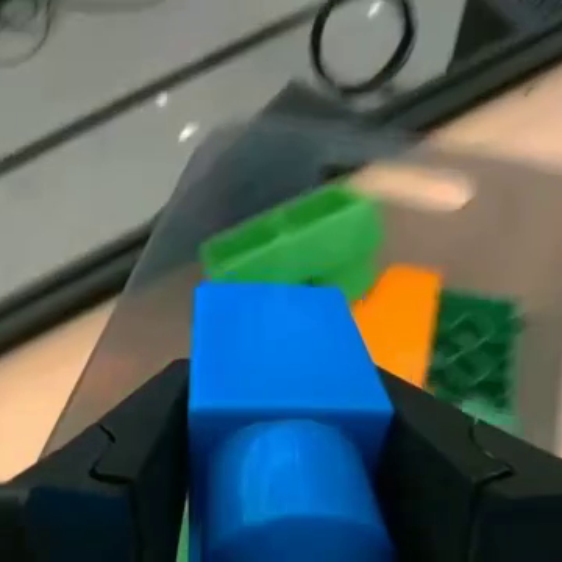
[request] To make 'the blue block at (291, 508) is ___ the camera than the green block at (303, 242)' true, which would you put in the blank, farther from or closer to?
A) closer to
B) farther from
[reply] A
[request] Would the blue block at (291, 508) need a longer hook than the green block at (303, 242) to pull it in to the camera?
A) yes
B) no
[reply] B
